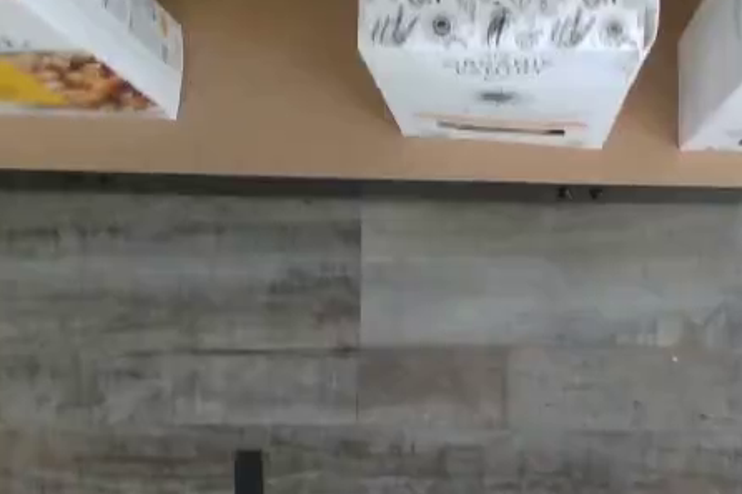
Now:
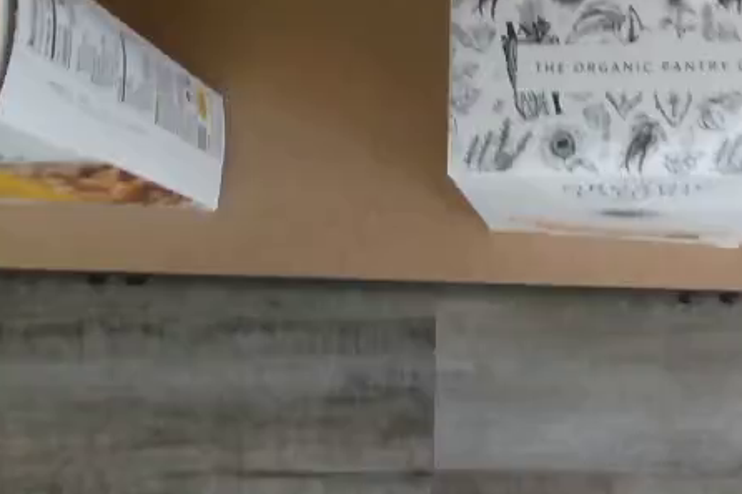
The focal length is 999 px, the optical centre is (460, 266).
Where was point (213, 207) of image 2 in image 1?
[173, 117]
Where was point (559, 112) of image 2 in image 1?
[439, 1]
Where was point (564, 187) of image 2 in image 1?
[445, 63]
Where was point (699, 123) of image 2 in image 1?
[539, 9]
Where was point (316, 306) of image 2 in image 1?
[261, 211]
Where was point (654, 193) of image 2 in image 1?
[512, 68]
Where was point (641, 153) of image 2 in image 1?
[497, 32]
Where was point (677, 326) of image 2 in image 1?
[561, 225]
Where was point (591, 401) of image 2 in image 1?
[490, 287]
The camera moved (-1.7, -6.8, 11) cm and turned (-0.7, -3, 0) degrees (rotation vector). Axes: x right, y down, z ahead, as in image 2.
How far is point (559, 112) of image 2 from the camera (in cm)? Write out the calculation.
Match in image 1: (439, 1)
Lens distortion: small
Corrected for the turn = (439, 1) rotated by (0.7, 3, 0) degrees = (491, -12)
Parallax in y = -12 − 112 = -124 px
Pixels from centre = -12 − 266 = -278 px
Depth = (focal length × move down − pixels from centre × move ahead) ÷ parallax = (999 × (-6.8) − (-278) × 11) ÷ (-124) = (-6793.2 − (-3058)) ÷ (-124) = -3735.2 ÷ (-124) = 30.1 cm
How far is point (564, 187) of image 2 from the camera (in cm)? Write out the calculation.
Match in image 1: (445, 63)
Lens distortion: small
Corrected for the turn = (445, 63) rotated by (0.7, 3, 0) degrees = (497, 50)
Parallax in y = 50 − 187 = -137 px
Pixels from centre = 50 − 266 = -216 px
Depth = (focal length × move down − pixels from centre × move ahead) ÷ parallax = (999 × (-6.8) − (-216) × 11) ÷ (-137) = (-6793.2 − (-2376)) ÷ (-137) = -4417.2 ÷ (-137) = 32.2 cm
